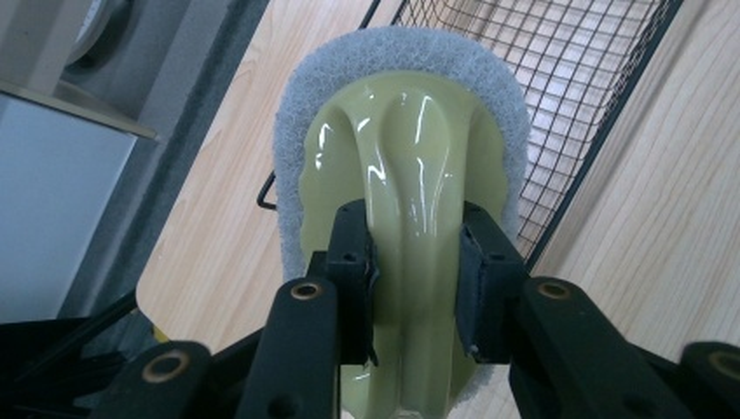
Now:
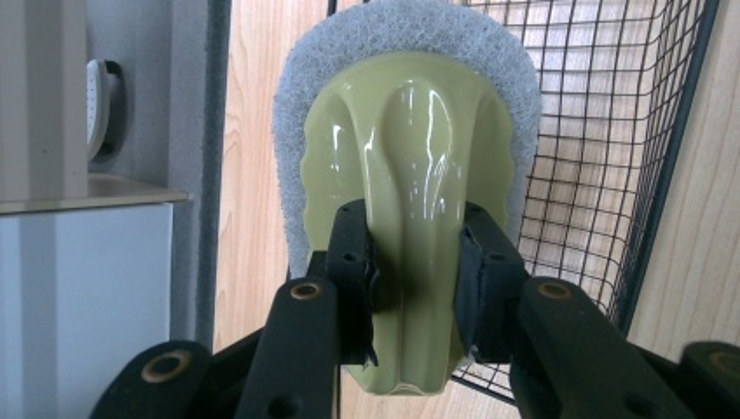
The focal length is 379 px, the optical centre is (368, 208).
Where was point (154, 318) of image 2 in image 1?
[70, 243]
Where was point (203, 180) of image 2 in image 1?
[177, 126]
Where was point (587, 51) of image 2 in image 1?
[565, 83]
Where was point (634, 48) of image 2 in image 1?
[599, 90]
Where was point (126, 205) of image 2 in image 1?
[89, 119]
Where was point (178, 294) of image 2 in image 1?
[107, 228]
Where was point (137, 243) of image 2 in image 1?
[84, 161]
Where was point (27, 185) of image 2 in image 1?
out of view
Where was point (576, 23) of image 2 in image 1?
[564, 60]
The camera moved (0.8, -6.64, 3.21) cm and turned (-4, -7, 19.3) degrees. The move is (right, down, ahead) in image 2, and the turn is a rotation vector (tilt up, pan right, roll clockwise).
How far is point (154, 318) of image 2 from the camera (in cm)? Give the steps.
Match in image 1: (70, 243)
Lens distortion: small
With the camera's turn undone = (70, 243) rotated by (4, 7, -19.3) degrees = (162, 296)
Shift in y = 296 − 318 = -22 px
Pixels from centre = 296 − 208 = 88 px
Depth = (focal length × move down − pixels from centre × move ahead) / shift = (379 × (-6.64) − 88 × 3.21) / (-22) = (-2516.56 − 282.48) / (-22) = -2799.04 / (-22) = 127.2 cm
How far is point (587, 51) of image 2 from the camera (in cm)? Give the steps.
Match in image 1: (565, 83)
Lens distortion: small
With the camera's turn undone = (565, 83) rotated by (4, 7, -19.3) degrees = (571, -30)
Shift in y = -30 − 51 = -81 px
Pixels from centre = -30 − 208 = -238 px
Depth = (focal length × move down − pixels from centre × move ahead) / shift = (379 × (-6.64) − (-238) × 3.21) / (-81) = (-2516.56 − (-763.98)) / (-81) = -1752.58 / (-81) = 21.6 cm
